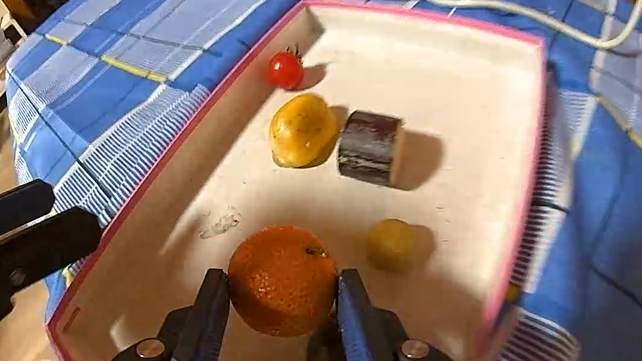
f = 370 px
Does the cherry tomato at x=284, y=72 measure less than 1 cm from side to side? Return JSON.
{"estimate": false}
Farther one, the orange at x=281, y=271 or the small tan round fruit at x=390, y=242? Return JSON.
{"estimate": "small tan round fruit"}
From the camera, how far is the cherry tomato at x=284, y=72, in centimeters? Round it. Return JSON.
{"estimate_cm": 24}
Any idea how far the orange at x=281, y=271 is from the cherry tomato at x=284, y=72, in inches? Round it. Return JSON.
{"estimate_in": 6}
